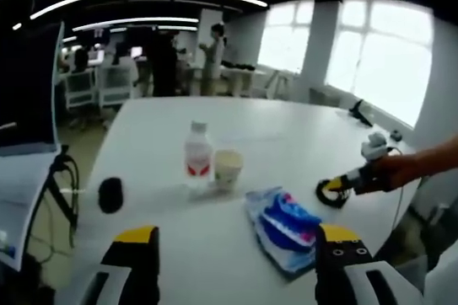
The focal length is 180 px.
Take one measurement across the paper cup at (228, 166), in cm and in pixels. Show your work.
Actual size: about 9.9 cm
Opposite edges: (228, 149), (228, 190)
Apparent size = 190 - 149 = 41 px
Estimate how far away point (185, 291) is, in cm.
20.9
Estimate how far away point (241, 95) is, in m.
3.614
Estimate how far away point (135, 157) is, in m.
0.472
